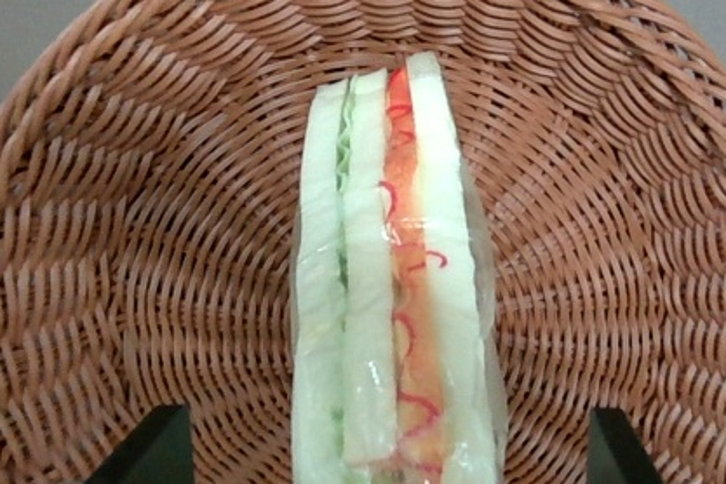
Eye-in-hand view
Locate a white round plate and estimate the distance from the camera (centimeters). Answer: I can't answer that: there isn't a white round plate in the photo.
